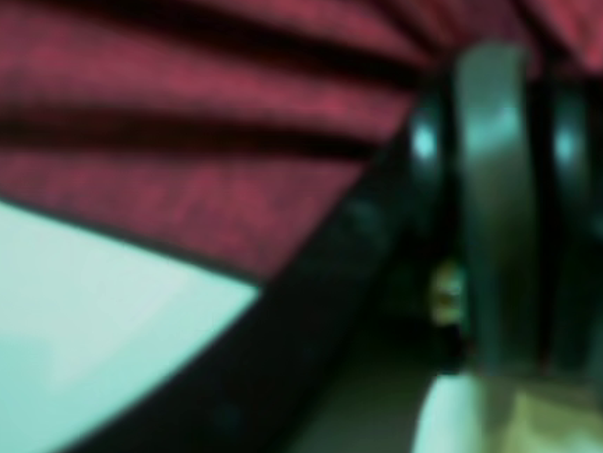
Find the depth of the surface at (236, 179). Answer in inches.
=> 4.9 inches, roughly.
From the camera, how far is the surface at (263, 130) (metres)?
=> Close to 0.123 metres.
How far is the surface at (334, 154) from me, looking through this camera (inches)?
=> About 4.8 inches from the camera.
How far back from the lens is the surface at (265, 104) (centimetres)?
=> Roughly 12.0 centimetres from the viewpoint.
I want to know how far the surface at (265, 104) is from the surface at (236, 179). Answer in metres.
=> The distance is about 0.012 metres.
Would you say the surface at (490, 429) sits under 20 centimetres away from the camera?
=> Yes.
